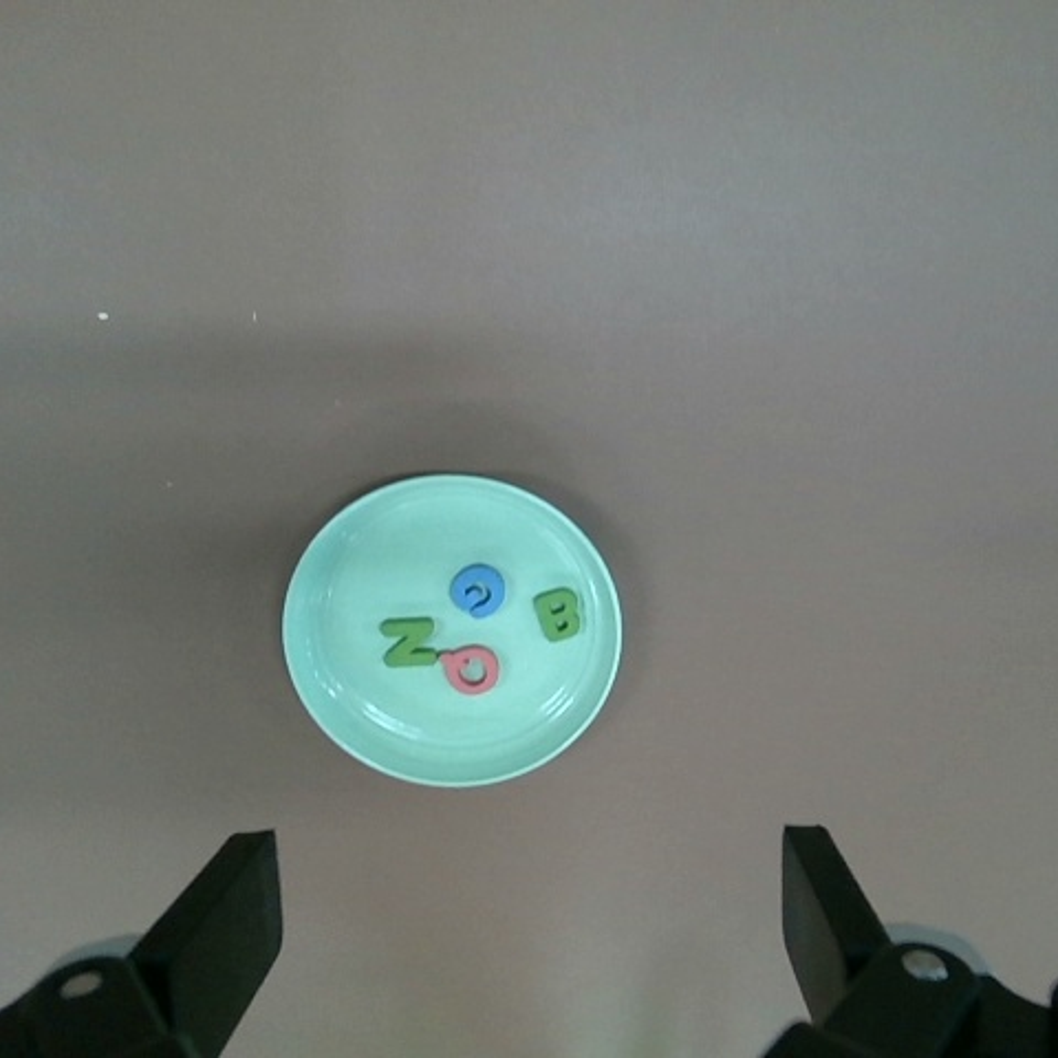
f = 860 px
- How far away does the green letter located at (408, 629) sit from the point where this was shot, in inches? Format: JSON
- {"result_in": 20.4}
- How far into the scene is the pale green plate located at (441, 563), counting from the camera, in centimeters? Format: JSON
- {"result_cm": 51.1}
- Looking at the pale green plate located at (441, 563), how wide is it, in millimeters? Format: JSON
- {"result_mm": 198}
